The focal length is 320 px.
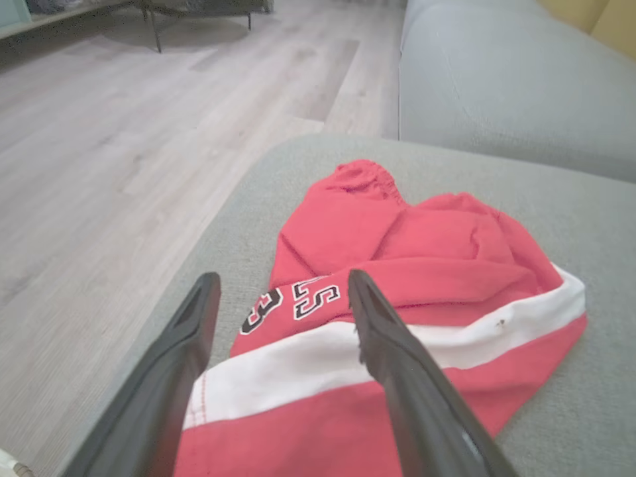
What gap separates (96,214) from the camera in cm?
76.5

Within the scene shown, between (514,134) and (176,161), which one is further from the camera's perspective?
(176,161)

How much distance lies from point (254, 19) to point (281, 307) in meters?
2.712

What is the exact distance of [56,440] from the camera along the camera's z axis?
1.386 ft

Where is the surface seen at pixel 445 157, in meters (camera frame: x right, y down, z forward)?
(0.138, -0.088, 0.372)

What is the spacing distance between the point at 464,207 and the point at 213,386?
21.0 cm

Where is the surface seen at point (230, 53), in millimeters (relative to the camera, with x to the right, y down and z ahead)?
(-470, -991, 1721)

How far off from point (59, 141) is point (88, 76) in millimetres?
600

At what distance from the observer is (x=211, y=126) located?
1137 mm

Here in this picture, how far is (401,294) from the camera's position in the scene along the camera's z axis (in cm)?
17.0

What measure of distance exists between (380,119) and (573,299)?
121.0cm

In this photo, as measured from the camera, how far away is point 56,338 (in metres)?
0.532

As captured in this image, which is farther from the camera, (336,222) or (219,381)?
(336,222)

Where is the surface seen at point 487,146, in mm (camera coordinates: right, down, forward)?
(257, -140, 526)

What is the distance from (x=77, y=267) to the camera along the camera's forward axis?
2.123ft

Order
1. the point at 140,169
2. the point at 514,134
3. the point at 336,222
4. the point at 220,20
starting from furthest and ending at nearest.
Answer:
the point at 220,20 > the point at 140,169 > the point at 514,134 > the point at 336,222

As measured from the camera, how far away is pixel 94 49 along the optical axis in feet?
5.338

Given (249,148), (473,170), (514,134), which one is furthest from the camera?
(249,148)

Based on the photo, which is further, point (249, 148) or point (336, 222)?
point (249, 148)

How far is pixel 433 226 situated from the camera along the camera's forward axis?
21.4 centimetres

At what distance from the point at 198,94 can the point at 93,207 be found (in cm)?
75.2

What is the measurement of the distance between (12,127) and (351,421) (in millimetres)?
1468

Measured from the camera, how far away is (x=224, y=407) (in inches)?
5.30
